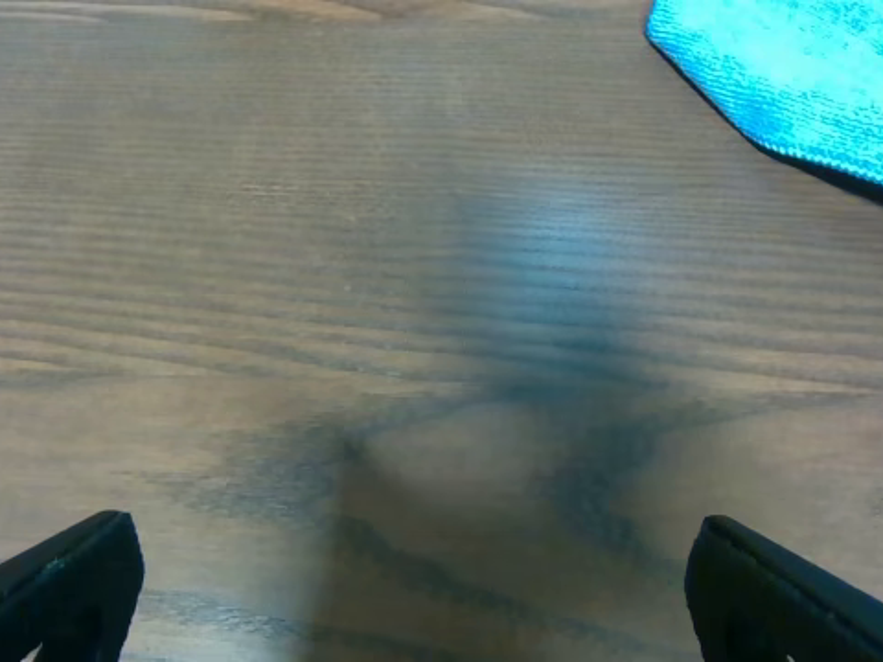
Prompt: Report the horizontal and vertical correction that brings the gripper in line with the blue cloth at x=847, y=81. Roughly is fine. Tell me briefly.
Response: 179mm right and 58mm up, then it's aligned.

